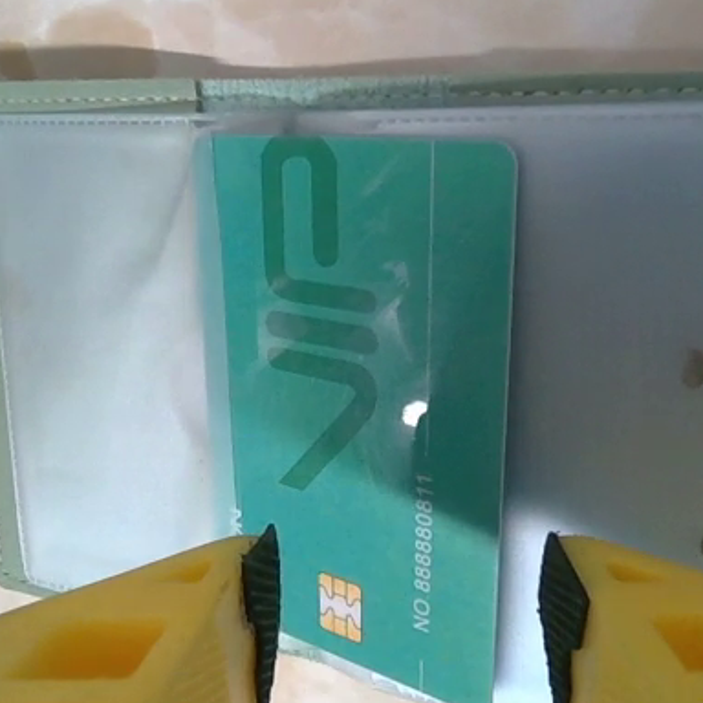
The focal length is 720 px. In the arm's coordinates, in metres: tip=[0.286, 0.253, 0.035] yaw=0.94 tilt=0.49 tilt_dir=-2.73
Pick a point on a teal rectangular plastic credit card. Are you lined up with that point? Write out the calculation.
Teal rectangular plastic credit card: at (370, 403)
Going straight down, the gripper lands at: (456, 512)
Error right in the image ≈ -0.014 m
Error up in the image ≈ 0.016 m
Image right, in the arm's axes = (cos(yaw), sin(yaw)) = (cos(0.94), sin(0.94)) = (0.590, 0.808)
Image up, in the arm's axes = (-sin(yaw), cos(yaw)) = (-0.808, 0.590)
Move = error right × image right + error up × image up = -0.014 × (0.590, 0.808) + 0.016 × (-0.808, 0.590) = (-0.021, -0.002) m
Goal = tip + move = (0.286, 0.253) + (-0.021, -0.002) = (0.265, 0.251) m
Length of the move = √((-0.021)² + (-0.002)²) = 0.021 m
Lined up (within 0.02 m)? 0.021 ≥ 0.02, so no
